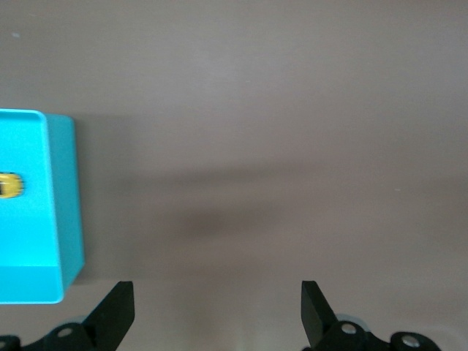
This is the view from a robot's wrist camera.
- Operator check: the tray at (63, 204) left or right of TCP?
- left
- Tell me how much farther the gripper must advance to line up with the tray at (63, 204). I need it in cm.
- 30.8 cm
